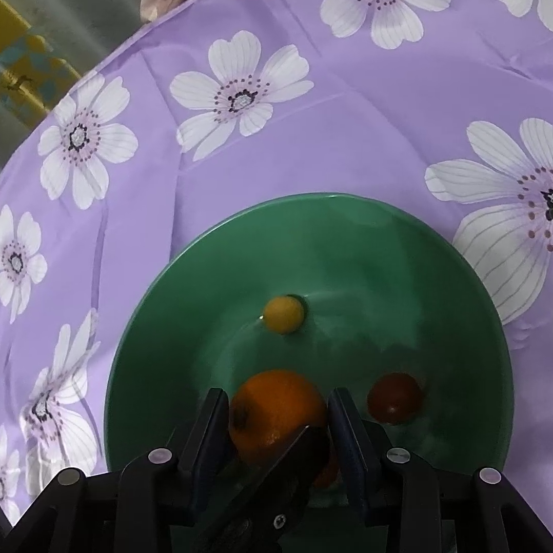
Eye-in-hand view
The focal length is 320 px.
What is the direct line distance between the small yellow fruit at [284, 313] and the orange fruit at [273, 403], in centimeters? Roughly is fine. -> Approx. 10 cm
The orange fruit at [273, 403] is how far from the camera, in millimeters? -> Approx. 115 mm
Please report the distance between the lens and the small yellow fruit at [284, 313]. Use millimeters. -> Approx. 204 mm
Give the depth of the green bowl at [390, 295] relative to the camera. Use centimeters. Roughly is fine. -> Approx. 17 cm
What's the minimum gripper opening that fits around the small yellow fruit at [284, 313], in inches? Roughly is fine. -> Approx. 1 in
